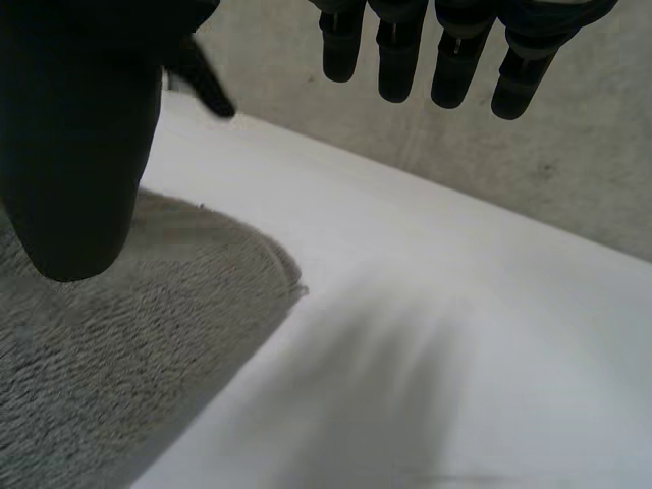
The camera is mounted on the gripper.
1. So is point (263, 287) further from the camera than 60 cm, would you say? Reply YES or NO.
NO
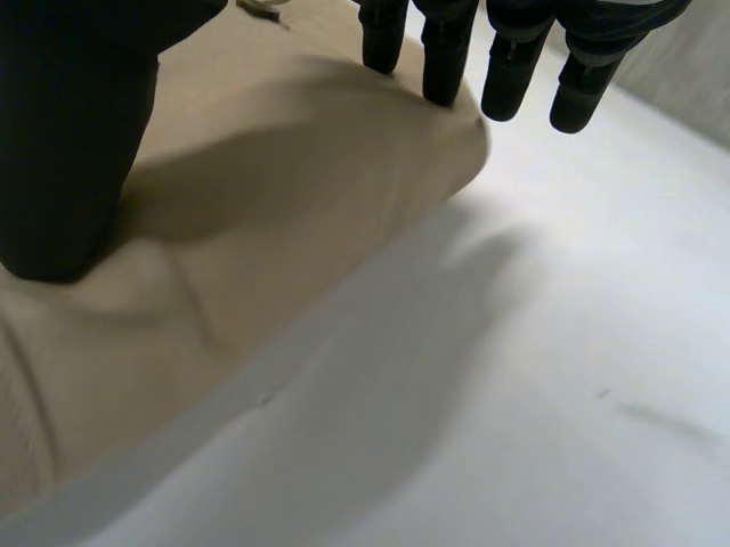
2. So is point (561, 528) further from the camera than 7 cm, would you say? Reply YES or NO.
YES
